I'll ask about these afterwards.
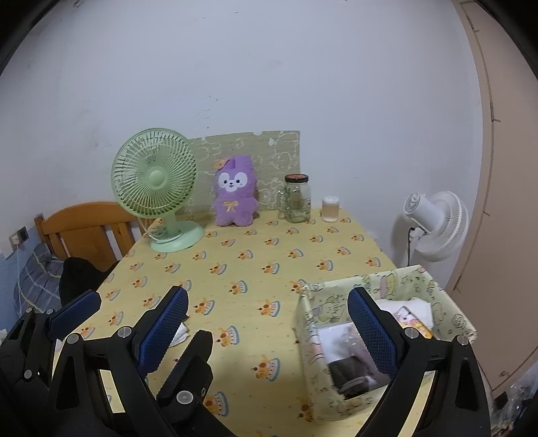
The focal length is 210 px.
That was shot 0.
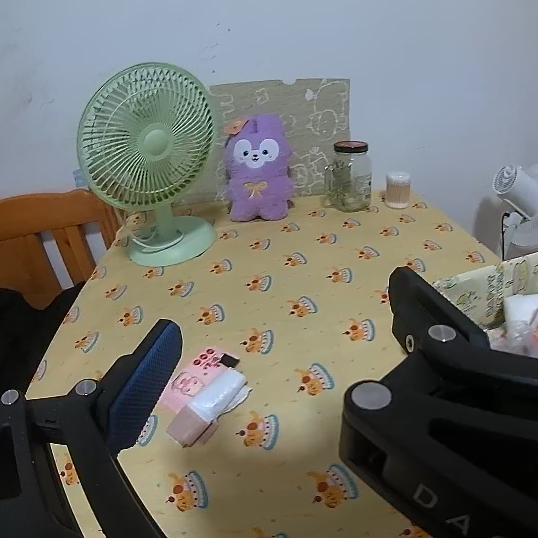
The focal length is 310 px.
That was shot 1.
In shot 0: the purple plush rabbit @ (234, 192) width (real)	0.127 m
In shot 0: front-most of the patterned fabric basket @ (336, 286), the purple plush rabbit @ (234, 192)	the patterned fabric basket
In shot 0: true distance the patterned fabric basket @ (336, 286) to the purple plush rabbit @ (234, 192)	0.451 m
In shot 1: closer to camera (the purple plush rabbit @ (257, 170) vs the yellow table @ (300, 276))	the yellow table
